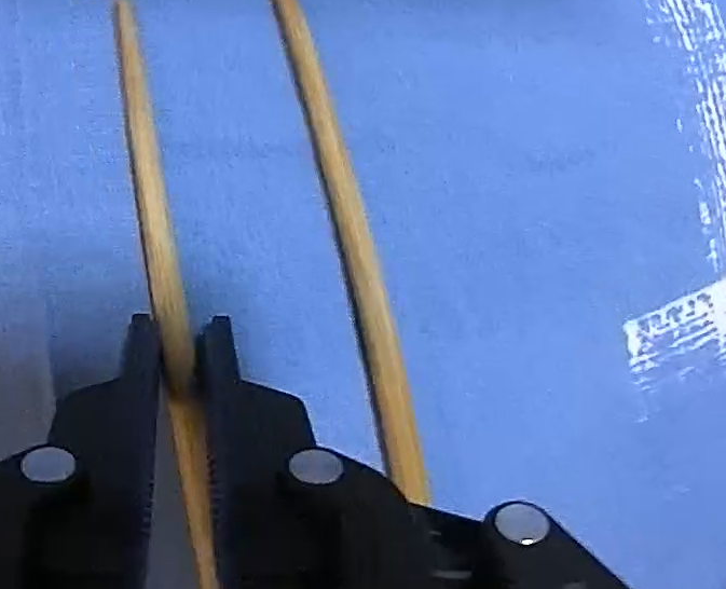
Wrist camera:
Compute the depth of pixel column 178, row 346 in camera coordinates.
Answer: about 12.8cm
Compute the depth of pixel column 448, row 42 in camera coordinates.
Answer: about 14.9cm
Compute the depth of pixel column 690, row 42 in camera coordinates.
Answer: about 17.7cm
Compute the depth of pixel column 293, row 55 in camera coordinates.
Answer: about 13.6cm
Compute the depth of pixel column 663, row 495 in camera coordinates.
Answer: about 17.1cm
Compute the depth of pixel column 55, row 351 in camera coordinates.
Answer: about 12.2cm
